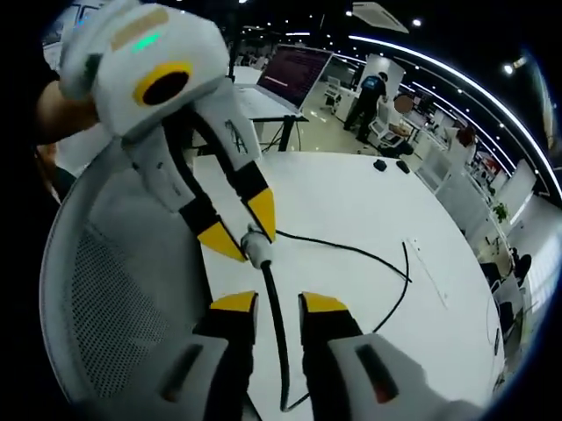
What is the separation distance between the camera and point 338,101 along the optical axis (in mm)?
3660

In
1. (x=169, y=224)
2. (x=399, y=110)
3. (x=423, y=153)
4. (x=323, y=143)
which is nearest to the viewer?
(x=169, y=224)

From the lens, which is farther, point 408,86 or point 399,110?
point 408,86

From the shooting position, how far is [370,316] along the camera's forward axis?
30.5cm

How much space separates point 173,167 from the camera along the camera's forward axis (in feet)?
0.331

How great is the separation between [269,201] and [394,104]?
273.2 cm

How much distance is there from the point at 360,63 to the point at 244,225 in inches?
252.01

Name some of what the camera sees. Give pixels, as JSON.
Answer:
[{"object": "black cable", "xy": [281, 350]}]

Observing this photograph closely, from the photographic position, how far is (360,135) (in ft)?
9.991

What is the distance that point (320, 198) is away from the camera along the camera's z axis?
0.509 metres

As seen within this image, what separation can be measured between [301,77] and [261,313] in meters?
0.645

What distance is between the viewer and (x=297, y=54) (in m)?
0.479

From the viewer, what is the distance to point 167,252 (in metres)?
0.284

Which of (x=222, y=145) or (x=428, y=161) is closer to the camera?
(x=222, y=145)

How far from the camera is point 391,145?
224.6cm

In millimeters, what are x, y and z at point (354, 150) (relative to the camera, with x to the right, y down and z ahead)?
(1207, -1019, 2758)

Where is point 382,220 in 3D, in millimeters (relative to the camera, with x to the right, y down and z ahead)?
(317, 26, 516)

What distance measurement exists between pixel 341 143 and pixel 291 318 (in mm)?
3028
